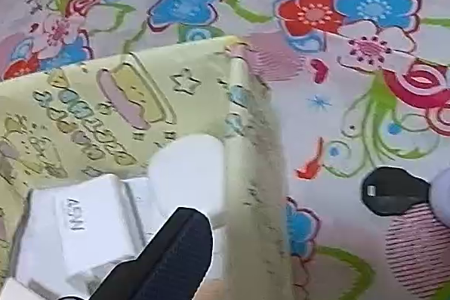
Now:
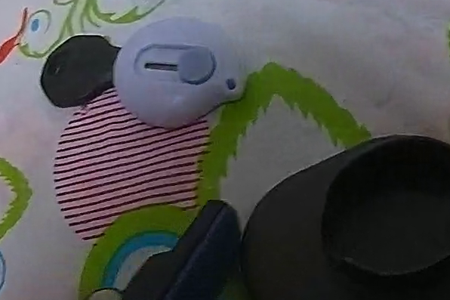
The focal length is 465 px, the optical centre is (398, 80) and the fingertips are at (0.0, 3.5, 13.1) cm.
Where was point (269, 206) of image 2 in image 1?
out of view
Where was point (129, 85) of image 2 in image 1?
[443, 206]
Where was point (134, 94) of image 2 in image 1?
[447, 212]
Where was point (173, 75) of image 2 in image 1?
out of view
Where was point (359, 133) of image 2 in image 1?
out of view
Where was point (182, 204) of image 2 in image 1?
out of view
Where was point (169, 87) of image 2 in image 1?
out of view
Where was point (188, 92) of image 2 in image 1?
out of view
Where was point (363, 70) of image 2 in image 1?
out of view
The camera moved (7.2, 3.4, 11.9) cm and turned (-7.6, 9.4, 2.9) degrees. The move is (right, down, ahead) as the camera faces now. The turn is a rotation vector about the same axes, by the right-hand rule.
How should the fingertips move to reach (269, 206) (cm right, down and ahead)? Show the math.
Same point in image 1: out of view, so can't triangulate
Estimated depth ≈ 11.6 cm
Right of the camera ≈ -3.4 cm
Down from the camera ≈ 3.3 cm
Offset = (right, down, depth) - fingertips = (-3.4, 3.3, 11.6) - (0.0, 3.5, 13.1) = (-3.4, -0.2, -1.5) cm
Between the fingers? maybe
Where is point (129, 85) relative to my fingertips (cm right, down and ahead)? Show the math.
Same point in image 1: (443, 206)
Lens distortion: too large to triangulate
Estimated depth ≈ 12.9 cm
Right of the camera ≈ -8.5 cm
Down from the camera ≈ 0.2 cm
Offset = (right, down, depth) - fingertips = (-8.5, 0.2, 12.9) - (0.0, 3.5, 13.1) = (-8.5, -3.3, -0.2) cm
Between the fingers? no
